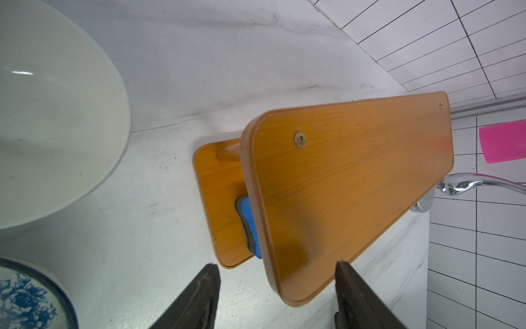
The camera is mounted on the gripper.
<question>left or right of the gripper, the plain white bowl seen at (66, 115)?</question>
<answer>Left.</answer>
<question>How far is the plain white bowl seen at (66, 115) in front of your fingers, counting only the direction they point in cm?</question>
<answer>That'd be 8.5 cm.</answer>
